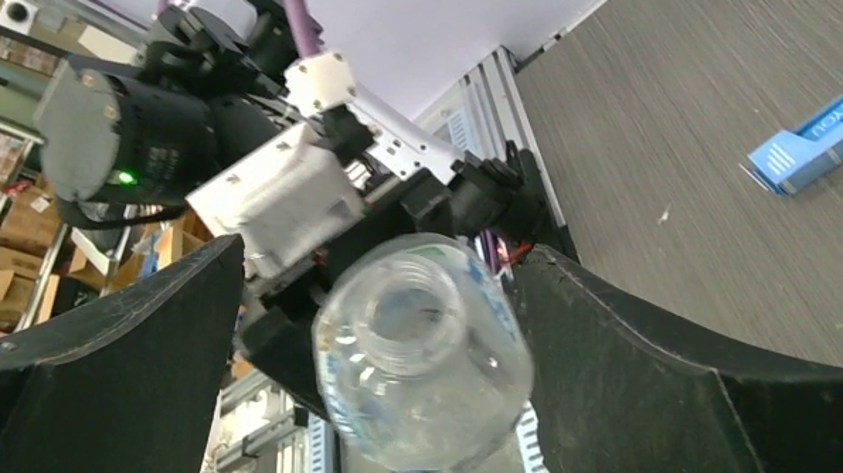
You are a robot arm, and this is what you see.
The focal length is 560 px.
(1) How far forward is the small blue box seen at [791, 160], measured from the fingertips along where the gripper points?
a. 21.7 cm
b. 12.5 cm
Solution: a. 21.7 cm
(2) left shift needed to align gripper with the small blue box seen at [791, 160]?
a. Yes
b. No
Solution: b. No
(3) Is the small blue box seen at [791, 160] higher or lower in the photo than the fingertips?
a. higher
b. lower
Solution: a. higher
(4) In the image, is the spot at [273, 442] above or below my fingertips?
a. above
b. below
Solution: b. below
